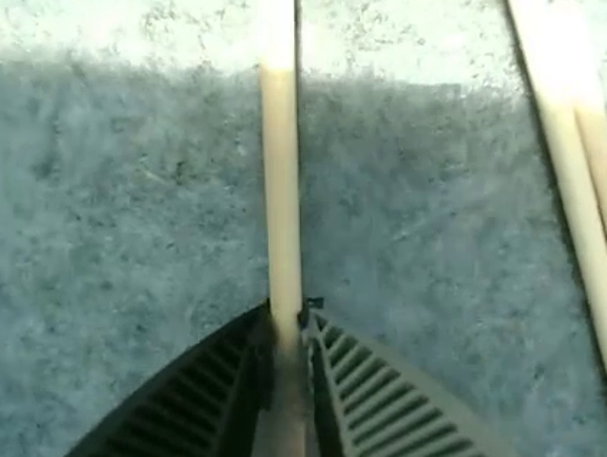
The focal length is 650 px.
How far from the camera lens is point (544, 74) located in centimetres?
11.6

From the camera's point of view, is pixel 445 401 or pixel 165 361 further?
pixel 165 361

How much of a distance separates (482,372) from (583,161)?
0.050m

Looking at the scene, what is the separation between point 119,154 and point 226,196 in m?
0.022

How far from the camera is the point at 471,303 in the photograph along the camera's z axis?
134 millimetres

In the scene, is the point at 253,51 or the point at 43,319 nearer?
the point at 253,51

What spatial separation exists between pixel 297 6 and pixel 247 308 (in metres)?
0.061

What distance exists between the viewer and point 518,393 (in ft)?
0.466

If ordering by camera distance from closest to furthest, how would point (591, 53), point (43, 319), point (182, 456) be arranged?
point (182, 456) → point (591, 53) → point (43, 319)

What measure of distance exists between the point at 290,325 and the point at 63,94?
63 millimetres

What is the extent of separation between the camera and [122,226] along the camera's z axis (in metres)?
0.131

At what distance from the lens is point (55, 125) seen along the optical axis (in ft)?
0.408

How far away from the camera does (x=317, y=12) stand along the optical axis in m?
0.114

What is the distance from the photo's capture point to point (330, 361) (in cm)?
11.1

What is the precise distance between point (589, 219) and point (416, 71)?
4.4 cm

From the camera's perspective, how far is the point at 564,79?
0.116 metres

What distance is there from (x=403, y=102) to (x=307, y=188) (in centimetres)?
2.5

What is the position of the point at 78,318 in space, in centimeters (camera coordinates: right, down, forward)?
(-4.8, 1.9, 14.0)

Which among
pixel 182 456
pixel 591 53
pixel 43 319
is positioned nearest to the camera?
pixel 182 456

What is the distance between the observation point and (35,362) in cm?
14.4

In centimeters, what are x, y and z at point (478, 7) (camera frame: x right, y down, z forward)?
(3.1, -3.8, 11.3)

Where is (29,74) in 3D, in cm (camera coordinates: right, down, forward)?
(-5.0, -2.8, 12.1)
